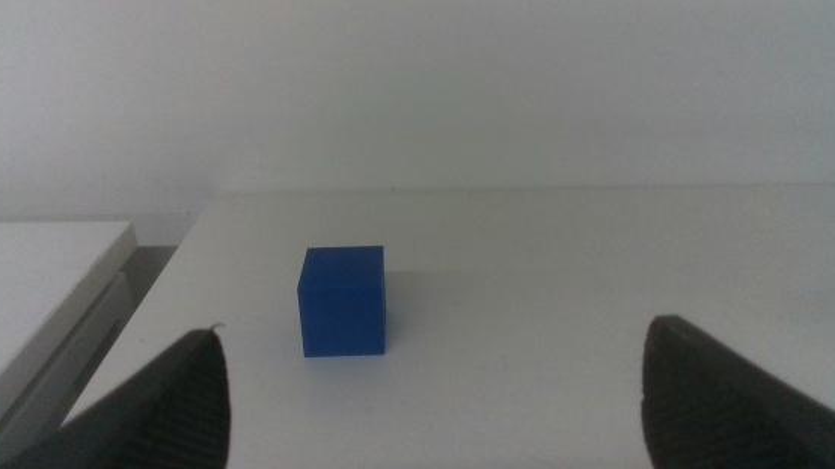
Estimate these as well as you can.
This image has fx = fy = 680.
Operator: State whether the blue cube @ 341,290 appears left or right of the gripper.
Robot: left
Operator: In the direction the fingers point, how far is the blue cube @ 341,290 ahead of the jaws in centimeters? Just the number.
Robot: 25.6
